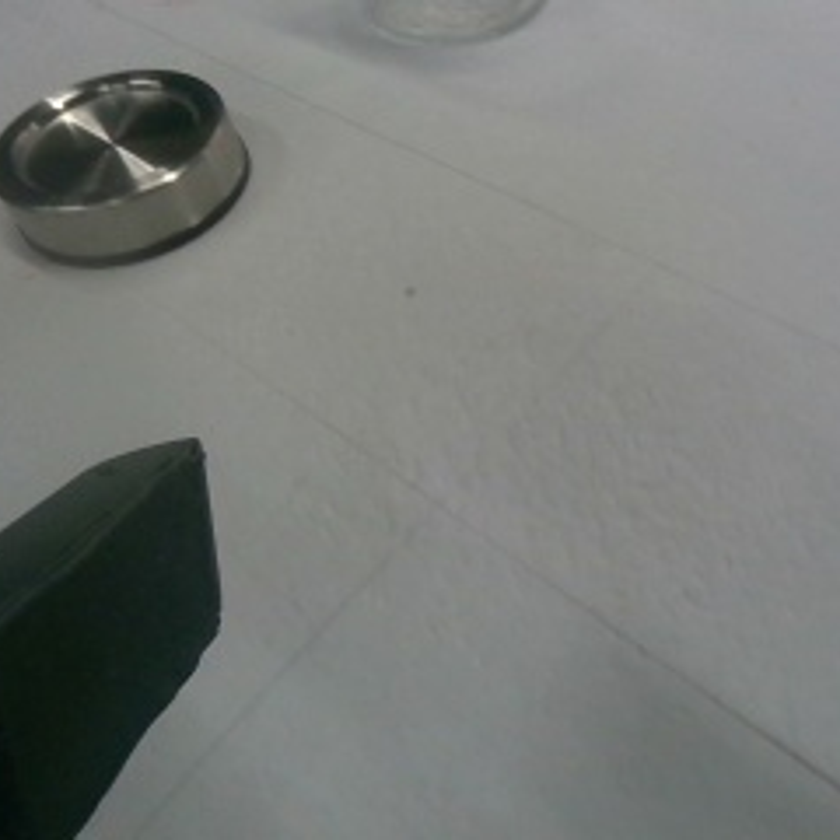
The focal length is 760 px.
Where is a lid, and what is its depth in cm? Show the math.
Pixel: (117, 162)
Edge pixels: (15, 219), (228, 113)
Span in the image = √((228 - 15)² + (219 - 113)²) = 238 px
Physical span ≈ 6.8 cm
Distance = focal length × physical span / span in the image = 760 × 6.8 / 238 = 21.7 cm
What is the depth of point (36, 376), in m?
0.202
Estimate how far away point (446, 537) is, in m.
0.168
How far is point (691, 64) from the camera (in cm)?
26.6
